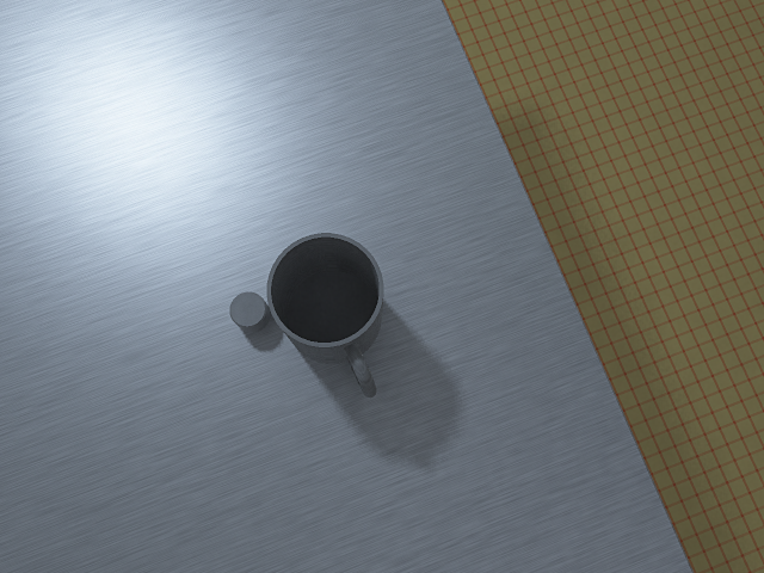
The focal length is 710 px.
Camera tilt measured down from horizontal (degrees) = 77
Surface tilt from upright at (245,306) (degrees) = 90
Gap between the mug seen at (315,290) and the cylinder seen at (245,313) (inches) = 0.4
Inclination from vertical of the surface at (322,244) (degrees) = 0
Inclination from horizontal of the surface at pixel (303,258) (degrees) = 90
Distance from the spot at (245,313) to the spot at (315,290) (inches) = 2.4
